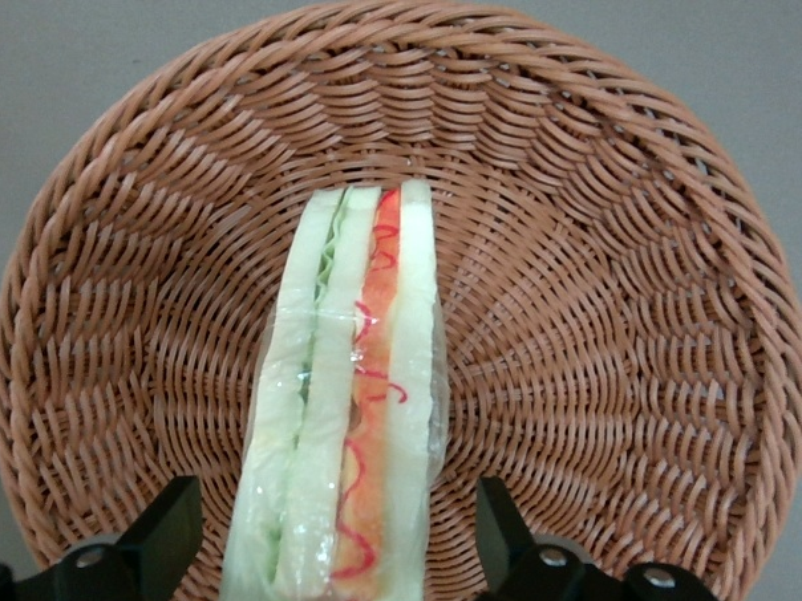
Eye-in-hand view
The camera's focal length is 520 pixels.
TCP approach offset of the basket located at (590, 332) = 6 cm
the sandwich located at (351, 425) relative to gripper = Right by 0 cm, up by 3 cm, back by 2 cm
sideways move to the basket located at (590, 332) = Right by 10 cm
the basket located at (590, 332) offset above or below gripper aim (wrist camera) = Up by 4 cm
